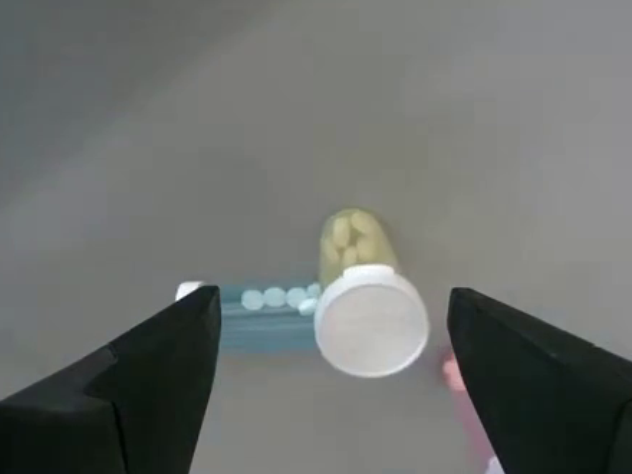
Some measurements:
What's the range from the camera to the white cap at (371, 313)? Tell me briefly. 4.4 in or so.
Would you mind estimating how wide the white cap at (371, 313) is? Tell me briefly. It's about 1.1 in across.
